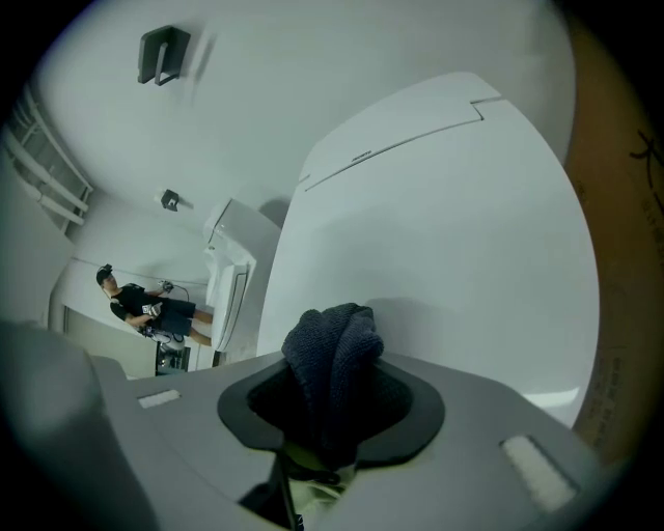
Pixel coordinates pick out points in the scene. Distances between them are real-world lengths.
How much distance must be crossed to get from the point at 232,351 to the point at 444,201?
94.3cm

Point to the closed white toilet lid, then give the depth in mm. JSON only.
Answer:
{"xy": [446, 229], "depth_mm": 105}

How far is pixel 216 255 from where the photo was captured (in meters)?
1.314

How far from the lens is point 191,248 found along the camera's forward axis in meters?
1.567

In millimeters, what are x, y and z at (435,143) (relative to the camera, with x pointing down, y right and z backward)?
(-140, 113, -125)

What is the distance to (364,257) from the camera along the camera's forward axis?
0.153 meters

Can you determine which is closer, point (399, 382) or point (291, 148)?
point (399, 382)

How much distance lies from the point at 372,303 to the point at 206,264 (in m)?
1.998

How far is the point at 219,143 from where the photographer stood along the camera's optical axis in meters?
0.461

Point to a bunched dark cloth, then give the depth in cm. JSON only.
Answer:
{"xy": [332, 347], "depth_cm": 8.5}

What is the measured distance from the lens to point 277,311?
0.774ft

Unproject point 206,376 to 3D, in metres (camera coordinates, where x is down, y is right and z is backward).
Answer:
(0.050, -0.059, -0.053)

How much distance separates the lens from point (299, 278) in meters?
0.220

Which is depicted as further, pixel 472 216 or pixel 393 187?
pixel 393 187

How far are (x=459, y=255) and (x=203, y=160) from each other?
3.309ft

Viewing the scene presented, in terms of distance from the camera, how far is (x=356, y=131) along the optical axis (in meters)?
0.239

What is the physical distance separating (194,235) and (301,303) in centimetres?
222.2

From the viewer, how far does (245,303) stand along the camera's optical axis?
647 mm

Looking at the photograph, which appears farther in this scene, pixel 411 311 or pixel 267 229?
pixel 267 229
